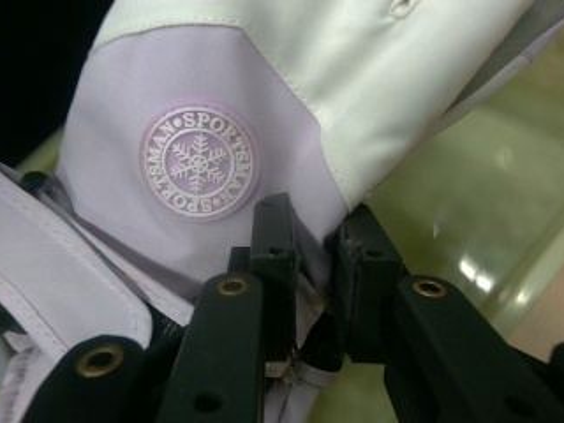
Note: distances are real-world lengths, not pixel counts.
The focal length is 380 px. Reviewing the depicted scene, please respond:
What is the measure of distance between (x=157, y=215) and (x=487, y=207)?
18.2cm

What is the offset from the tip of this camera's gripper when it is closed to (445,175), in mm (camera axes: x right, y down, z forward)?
(90, -28, 115)

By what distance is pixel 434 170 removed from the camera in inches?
9.09

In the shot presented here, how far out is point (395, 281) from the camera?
7.8cm

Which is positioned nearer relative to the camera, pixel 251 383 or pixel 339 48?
pixel 251 383

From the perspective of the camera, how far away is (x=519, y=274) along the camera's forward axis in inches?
7.61

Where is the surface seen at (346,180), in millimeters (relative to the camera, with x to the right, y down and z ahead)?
(16, -8, 94)

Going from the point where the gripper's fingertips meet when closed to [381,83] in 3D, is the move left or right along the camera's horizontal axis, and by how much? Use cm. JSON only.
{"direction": "right", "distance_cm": 1.7}

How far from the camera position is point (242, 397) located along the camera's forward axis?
4.8 cm

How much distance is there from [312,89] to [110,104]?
5.1cm

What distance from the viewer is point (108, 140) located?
0.099 meters

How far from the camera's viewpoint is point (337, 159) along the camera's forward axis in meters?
0.094

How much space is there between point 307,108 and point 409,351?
6.0cm

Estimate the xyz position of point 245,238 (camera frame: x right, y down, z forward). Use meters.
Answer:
(-0.010, 0.007, 0.104)

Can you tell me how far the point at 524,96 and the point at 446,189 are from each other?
7.4 centimetres

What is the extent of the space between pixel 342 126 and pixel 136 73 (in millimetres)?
52

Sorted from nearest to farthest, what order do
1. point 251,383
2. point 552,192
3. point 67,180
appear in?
point 251,383
point 67,180
point 552,192

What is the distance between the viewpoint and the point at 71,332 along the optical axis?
0.110m

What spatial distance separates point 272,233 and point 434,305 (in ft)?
0.116

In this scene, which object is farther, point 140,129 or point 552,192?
point 552,192

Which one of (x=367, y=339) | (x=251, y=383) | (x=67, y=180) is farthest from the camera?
(x=67, y=180)

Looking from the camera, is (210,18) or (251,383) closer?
(251,383)

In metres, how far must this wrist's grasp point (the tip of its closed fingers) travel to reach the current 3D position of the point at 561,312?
0.146

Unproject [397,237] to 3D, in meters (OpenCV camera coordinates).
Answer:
(0.065, 0.014, 0.219)

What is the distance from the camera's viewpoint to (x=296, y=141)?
0.100 meters

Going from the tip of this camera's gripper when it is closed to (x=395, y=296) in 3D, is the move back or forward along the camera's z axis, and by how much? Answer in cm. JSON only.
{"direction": "back", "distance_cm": 3.7}

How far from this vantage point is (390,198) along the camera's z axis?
231 mm
